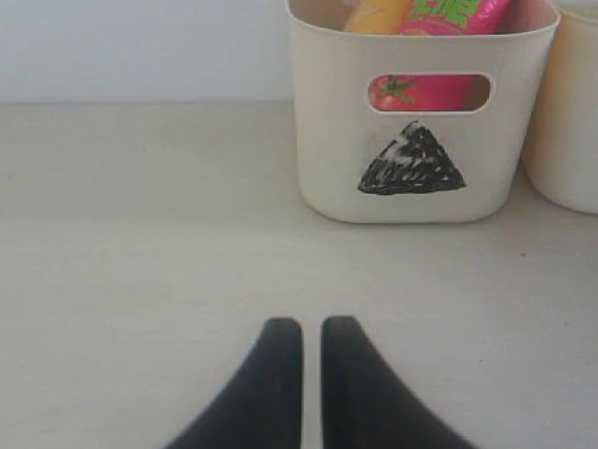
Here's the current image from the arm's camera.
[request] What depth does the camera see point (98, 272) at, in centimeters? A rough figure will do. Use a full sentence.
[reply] The range from the camera to point (98, 272) is 45 centimeters.
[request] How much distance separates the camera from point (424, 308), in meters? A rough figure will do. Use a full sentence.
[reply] Seen from the camera, point (424, 308) lies at a depth of 0.42 meters.
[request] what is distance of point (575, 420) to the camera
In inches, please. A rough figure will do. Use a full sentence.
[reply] Measured from the camera, point (575, 420) is 14 inches away.
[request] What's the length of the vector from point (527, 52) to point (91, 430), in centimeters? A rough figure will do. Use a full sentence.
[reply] The actual distance between point (527, 52) and point (91, 430) is close to 33 centimeters.
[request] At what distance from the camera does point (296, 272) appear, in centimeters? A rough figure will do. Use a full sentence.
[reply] The distance from the camera to point (296, 272) is 45 centimeters.
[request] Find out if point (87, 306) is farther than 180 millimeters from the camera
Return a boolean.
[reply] true
